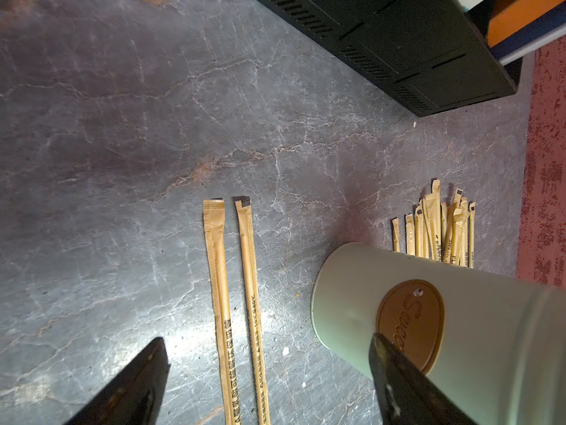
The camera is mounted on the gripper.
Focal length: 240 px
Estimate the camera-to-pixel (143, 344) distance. 147 millimetres
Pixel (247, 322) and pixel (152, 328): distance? 70 millimetres
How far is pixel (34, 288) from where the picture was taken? 116 millimetres
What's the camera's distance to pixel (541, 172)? 600 millimetres
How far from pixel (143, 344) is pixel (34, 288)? 66 millimetres
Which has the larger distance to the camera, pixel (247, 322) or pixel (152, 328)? Pixel (247, 322)
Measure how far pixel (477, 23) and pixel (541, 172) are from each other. 608 millimetres
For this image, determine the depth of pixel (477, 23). 196 millimetres
